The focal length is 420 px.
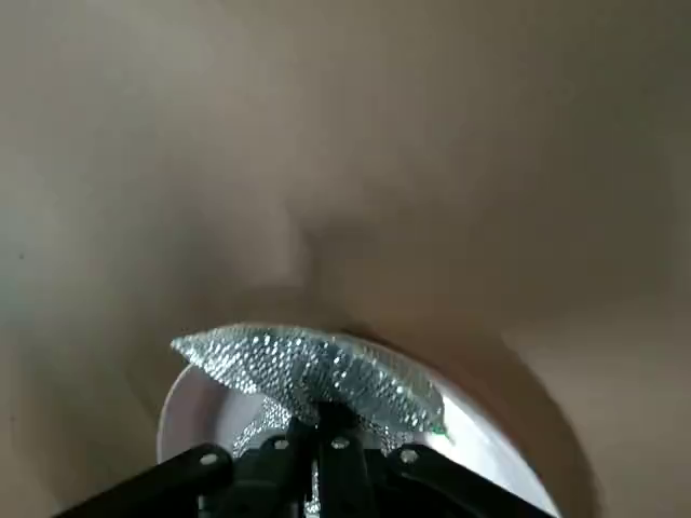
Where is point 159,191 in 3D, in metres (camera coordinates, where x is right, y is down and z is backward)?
(-0.083, -0.031, -0.185)

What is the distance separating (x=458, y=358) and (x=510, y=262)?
3.9cm

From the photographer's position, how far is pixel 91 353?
23.8 cm

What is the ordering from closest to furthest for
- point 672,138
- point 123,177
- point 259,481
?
point 259,481 → point 672,138 → point 123,177

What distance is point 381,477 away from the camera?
0.332 ft

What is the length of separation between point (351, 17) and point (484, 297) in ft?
0.324

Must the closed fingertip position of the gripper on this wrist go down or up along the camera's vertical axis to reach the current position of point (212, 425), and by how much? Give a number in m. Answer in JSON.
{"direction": "down", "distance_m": 0.028}

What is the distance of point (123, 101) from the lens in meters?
0.180

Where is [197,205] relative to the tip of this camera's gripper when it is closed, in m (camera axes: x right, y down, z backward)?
(-0.055, -0.078, -0.022)

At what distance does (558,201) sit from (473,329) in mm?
49

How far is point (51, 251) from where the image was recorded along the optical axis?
0.230 meters

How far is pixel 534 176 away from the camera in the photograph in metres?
0.122

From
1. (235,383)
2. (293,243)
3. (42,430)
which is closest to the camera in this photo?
(235,383)

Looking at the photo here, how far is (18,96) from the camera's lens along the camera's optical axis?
0.681 ft

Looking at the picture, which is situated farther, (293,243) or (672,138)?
(293,243)

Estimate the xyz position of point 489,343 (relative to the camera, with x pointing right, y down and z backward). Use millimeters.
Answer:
(48, 28, -140)

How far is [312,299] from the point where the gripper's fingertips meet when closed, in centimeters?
4.1

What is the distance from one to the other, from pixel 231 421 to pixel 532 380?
0.141 m

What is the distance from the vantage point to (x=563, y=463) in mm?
140

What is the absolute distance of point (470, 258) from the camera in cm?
13.6

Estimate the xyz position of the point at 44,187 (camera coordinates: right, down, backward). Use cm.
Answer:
(-15.9, -3.9, -21.8)

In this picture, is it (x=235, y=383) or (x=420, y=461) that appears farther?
(x=235, y=383)

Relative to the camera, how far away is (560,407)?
13.6cm

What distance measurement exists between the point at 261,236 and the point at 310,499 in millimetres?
95

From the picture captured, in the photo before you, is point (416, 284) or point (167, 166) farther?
point (167, 166)

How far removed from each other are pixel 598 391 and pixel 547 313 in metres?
0.028

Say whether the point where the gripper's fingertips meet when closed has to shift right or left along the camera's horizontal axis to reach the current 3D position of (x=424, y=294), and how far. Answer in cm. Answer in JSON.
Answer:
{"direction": "right", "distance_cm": 3.6}
